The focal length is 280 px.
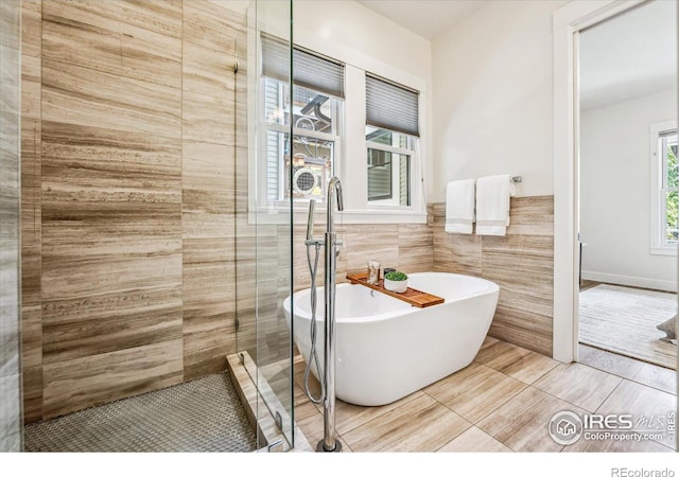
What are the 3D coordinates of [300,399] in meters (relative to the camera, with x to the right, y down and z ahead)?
(-0.21, 0.86, 1.51)

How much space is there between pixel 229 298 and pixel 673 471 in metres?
1.92

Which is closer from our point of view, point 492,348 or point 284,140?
point 284,140

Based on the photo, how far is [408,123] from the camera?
2730 mm

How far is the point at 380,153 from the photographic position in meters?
2.72

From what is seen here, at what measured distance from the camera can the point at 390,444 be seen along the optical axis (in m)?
1.21

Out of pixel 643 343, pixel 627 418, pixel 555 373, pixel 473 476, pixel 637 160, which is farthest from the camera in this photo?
pixel 637 160

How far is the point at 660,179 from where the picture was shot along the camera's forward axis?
361 cm

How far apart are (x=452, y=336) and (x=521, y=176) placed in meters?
1.37

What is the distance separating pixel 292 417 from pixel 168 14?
87.7 inches

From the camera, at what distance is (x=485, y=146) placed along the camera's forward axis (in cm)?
239

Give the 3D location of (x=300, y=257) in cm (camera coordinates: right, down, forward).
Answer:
(-20, 10, 149)

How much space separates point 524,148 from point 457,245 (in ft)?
3.06

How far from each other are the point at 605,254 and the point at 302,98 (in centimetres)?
494

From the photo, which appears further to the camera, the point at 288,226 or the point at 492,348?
the point at 492,348

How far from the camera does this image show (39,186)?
4.49 ft

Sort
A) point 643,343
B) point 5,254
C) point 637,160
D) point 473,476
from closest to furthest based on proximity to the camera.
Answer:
point 473,476, point 5,254, point 643,343, point 637,160

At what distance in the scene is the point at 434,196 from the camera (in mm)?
2836

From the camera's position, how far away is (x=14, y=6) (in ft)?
3.83

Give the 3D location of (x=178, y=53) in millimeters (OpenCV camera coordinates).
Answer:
(-956, -1102, 1680)

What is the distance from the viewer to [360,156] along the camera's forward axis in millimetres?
2377

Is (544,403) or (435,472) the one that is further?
(544,403)

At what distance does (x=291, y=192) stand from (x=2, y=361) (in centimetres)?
108
